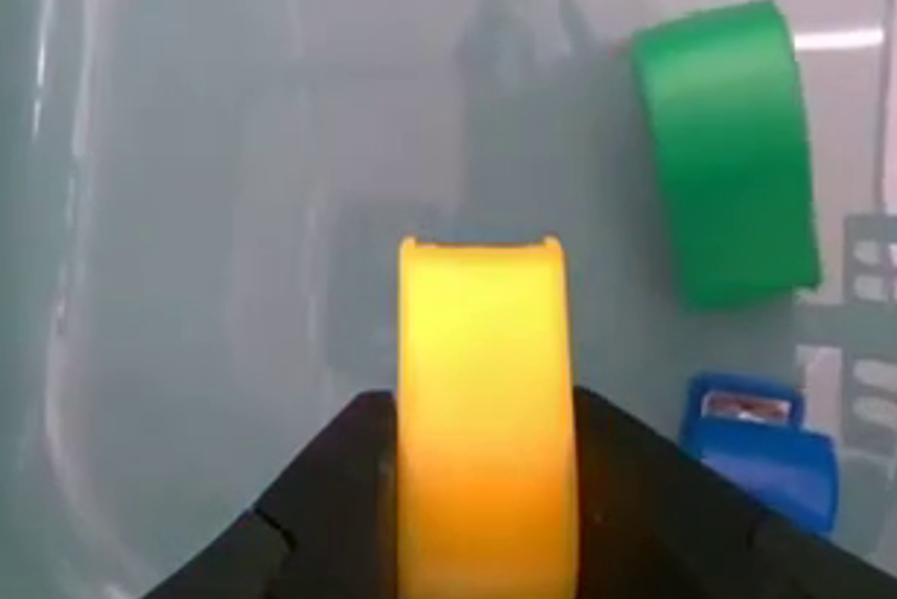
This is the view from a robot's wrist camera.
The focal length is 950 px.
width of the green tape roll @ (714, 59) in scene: 0.018 meters
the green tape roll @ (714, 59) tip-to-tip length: 0.038 meters
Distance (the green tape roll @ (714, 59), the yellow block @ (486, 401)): 0.052 meters
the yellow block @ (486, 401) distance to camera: 0.095 meters
